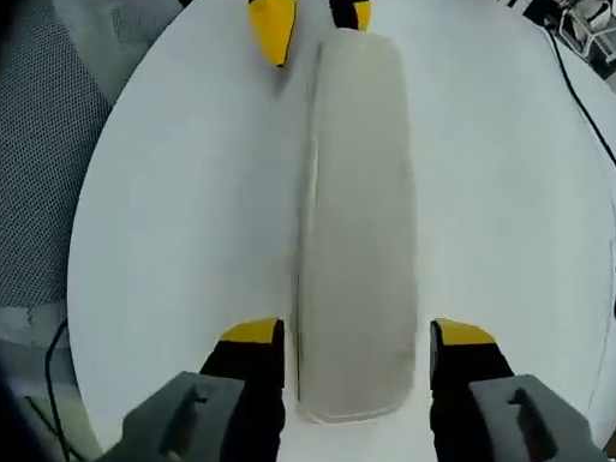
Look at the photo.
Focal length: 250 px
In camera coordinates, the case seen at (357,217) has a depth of 11.9 centimetres.
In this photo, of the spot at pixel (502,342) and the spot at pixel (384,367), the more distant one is the spot at pixel (502,342).
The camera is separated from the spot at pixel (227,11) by 19.0 centimetres.
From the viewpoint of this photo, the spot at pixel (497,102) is 16.6 centimetres away.
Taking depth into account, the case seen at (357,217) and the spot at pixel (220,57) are 18.6 centimetres apart.
